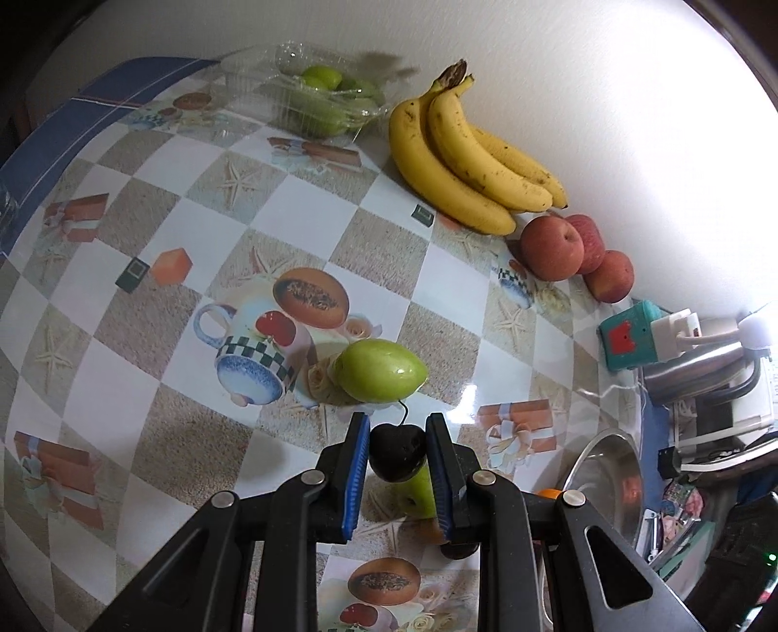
1. what depth is the green fruit at [374, 369] at
roughly 0.16m
2. Does the green fruit at [374, 369] surpass 0.03m in width? Return a boolean.
true
3. What distance is the cherry at [274, 323] from the camera at?
roughly 0.18m
